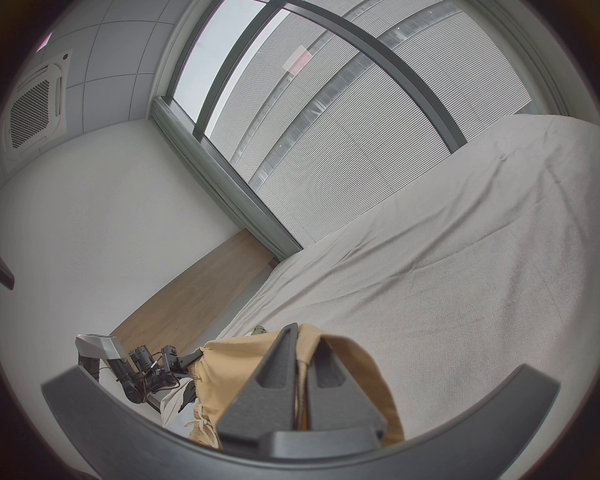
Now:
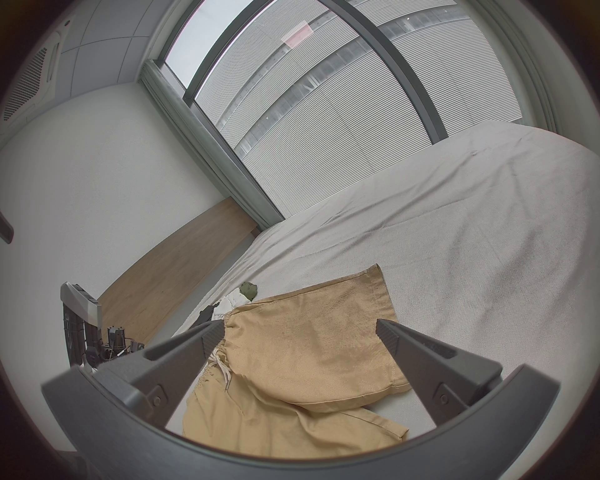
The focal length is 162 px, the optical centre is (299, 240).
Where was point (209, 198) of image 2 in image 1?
[224, 231]
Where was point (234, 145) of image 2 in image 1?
[250, 176]
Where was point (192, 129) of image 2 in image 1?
[203, 164]
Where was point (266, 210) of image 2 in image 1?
[282, 240]
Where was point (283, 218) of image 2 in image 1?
[300, 248]
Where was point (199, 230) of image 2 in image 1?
[215, 265]
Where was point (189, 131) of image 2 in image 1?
[201, 166]
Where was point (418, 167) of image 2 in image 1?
[443, 182]
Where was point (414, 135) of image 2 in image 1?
[430, 146]
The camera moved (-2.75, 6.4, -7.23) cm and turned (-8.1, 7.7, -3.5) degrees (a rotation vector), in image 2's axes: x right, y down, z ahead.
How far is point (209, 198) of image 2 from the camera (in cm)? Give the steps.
Same point in image 1: (224, 231)
Lens distortion: too large to triangulate
Depth ≈ 136.1 cm
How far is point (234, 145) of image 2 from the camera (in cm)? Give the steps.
Same point in image 1: (250, 176)
Lens distortion: too large to triangulate
Depth ≈ 129.9 cm
